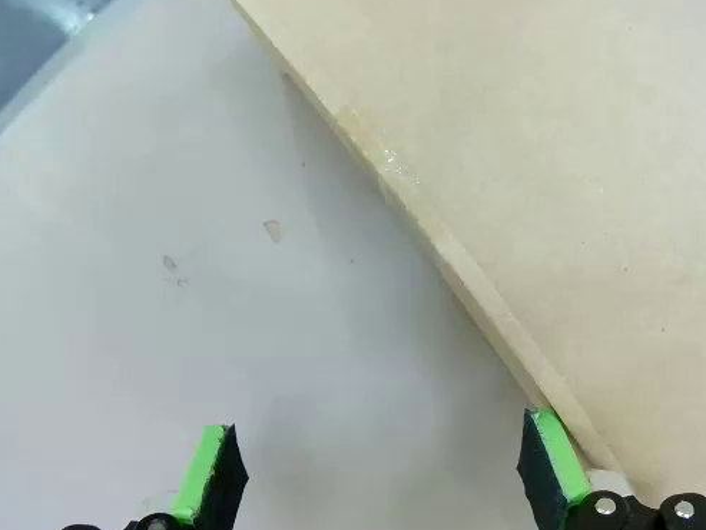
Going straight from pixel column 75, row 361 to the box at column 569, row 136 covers 27.3 cm.
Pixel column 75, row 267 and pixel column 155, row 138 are 8.8 cm apart.
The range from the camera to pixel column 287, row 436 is 24.1 cm.
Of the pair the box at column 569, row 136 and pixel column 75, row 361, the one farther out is pixel column 75, row 361.
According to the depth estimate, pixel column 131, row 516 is 24.8 cm from the camera.
